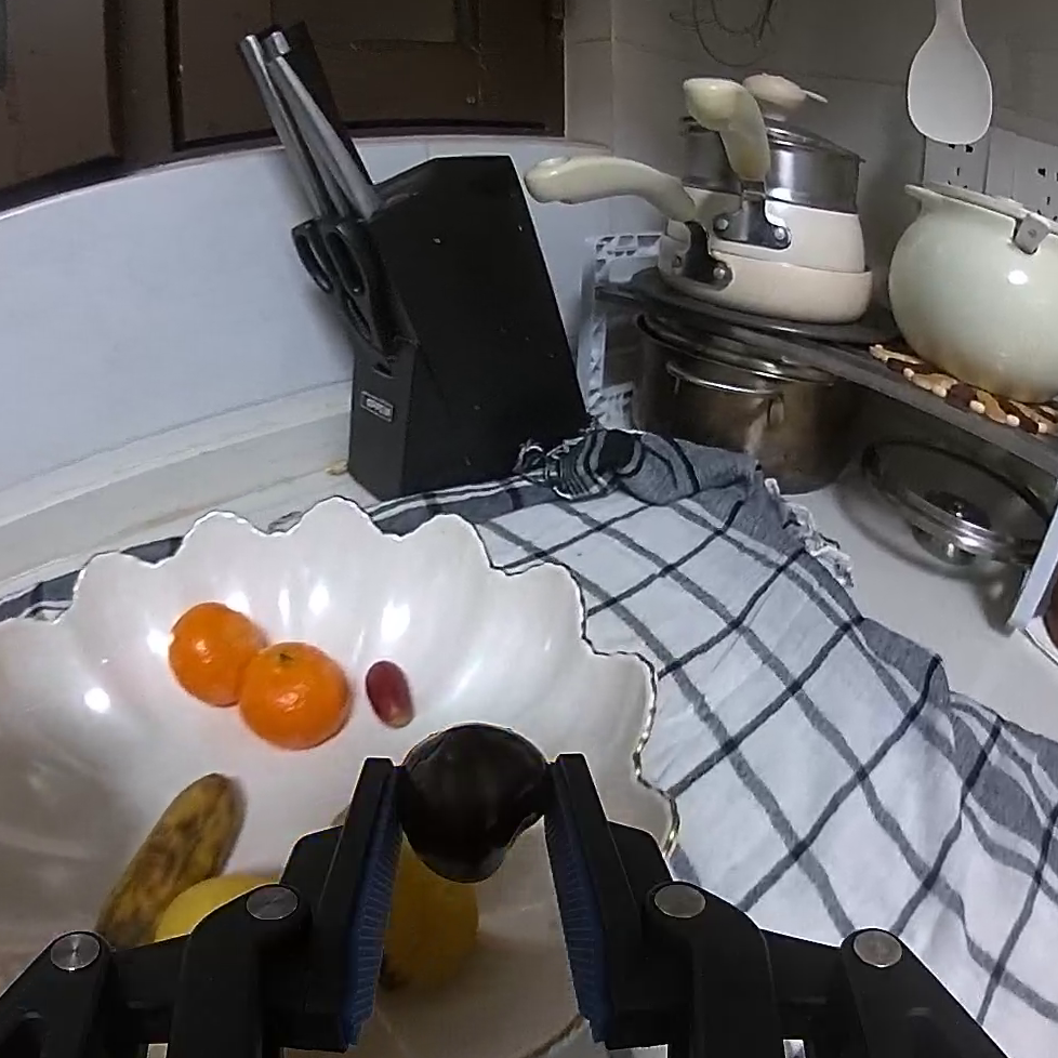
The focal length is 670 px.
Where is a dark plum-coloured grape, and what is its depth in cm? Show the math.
Location: (471, 785)
Endpoints: (416, 853), (518, 735)
Span in the image = √((518 - 416)² + (853 - 735)²) = 156 px
True span ≈ 2.7 cm
Depth = focal length × true span / span in the image = 670 × 2.7 / 156 = 11.6 cm
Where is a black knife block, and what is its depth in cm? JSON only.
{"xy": [476, 381], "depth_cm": 41.4}
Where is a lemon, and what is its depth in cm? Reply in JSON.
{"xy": [435, 917], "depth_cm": 18.2}
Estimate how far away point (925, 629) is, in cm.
34.7
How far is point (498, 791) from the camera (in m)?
0.109
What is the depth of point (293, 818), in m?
0.252
